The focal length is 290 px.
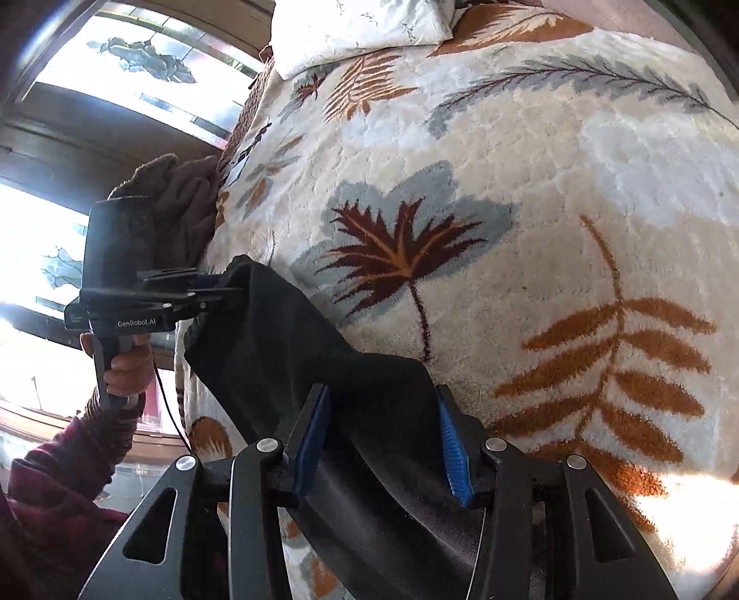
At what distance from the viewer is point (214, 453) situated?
0.801ft

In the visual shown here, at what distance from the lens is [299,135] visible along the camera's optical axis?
295 mm

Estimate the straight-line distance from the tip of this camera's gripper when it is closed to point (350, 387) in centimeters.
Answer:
1.5

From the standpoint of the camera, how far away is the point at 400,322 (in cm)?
15.0

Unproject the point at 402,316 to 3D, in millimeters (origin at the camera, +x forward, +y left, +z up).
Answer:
(150, -13, 0)

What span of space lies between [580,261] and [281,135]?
1.352 ft

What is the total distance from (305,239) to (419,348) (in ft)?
0.464

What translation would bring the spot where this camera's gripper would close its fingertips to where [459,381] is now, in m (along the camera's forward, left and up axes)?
(-0.006, -0.036, 0.008)

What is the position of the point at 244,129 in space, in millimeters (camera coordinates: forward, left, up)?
(505, 312, 441)

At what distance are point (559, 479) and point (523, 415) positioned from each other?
4.1 centimetres

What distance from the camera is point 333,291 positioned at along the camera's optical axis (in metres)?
0.188

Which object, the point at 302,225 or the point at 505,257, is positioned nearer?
the point at 505,257

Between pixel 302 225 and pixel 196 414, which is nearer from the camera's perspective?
pixel 302 225

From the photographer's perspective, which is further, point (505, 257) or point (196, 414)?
point (196, 414)

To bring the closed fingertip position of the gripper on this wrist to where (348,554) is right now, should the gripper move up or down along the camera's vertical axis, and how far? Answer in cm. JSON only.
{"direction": "down", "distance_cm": 10.2}

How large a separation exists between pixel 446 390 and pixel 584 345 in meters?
0.061

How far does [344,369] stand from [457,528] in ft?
0.305

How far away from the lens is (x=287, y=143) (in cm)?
31.1

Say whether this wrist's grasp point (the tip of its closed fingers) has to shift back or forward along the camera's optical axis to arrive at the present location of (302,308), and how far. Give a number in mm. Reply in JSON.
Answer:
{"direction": "forward", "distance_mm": 46}

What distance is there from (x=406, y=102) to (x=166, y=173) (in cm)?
44.8

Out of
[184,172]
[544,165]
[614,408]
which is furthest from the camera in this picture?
[184,172]

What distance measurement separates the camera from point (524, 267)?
4.50 inches

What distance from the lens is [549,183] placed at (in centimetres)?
11.1

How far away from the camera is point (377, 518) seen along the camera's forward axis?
116 mm

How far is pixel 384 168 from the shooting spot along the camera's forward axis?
0.613 ft

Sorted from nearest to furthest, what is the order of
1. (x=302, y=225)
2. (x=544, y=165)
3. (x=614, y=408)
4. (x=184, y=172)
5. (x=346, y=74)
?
(x=614, y=408) → (x=544, y=165) → (x=302, y=225) → (x=346, y=74) → (x=184, y=172)

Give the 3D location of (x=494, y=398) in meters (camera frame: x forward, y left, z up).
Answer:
(0.111, -0.050, -0.035)
